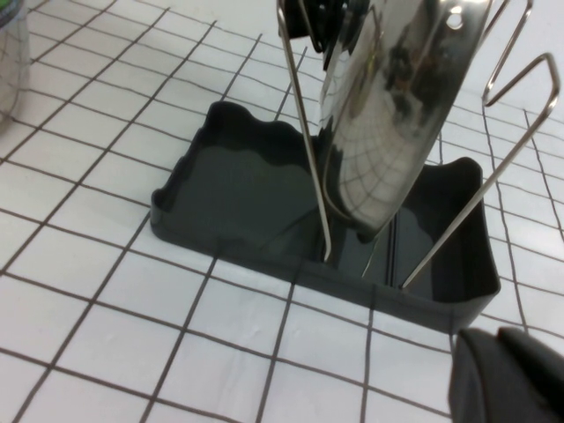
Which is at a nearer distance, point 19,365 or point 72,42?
point 19,365

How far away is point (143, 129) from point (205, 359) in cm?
19.2

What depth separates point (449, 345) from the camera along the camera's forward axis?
0.307m

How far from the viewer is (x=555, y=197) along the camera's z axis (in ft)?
1.490

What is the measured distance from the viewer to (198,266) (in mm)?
301

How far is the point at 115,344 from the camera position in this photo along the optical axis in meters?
0.256

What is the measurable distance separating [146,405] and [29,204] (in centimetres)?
14.1

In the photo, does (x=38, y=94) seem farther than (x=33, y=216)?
Yes

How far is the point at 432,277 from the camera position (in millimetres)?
346

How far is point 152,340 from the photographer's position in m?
0.262

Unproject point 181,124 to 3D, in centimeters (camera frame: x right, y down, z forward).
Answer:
(-7.4, -7.4, 40.2)

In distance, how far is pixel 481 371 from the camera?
95mm

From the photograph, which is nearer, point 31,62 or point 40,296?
point 40,296

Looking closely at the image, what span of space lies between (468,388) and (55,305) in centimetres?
21.8

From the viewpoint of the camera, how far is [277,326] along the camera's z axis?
28.5 cm

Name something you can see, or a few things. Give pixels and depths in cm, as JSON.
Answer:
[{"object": "rack", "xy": [264, 203], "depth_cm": 35.9}]

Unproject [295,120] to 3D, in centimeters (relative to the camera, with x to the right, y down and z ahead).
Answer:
(1.3, -8.6, 44.4)

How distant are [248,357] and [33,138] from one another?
0.204 m
